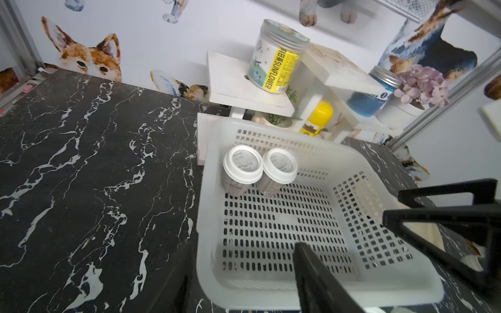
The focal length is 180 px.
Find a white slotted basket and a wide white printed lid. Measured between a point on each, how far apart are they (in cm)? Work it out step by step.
White slotted basket: pixel (249, 228), depth: about 31.0 cm
Wide white printed lid: pixel (242, 161), depth: about 30.8 cm
Gap in the image plane: about 11.3 cm
Depth gap = 31.0 - 30.8 = 0.2 cm
Total distance = sqrt(gap in the image plane^2 + depth gap^2) = sqrt(11.3^2 + 0.2^2) = 11.3 cm
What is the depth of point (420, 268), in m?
0.26
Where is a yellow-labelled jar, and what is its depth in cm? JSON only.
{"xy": [321, 116], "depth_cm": 42.9}
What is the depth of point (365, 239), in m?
0.34
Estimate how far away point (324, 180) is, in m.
0.43
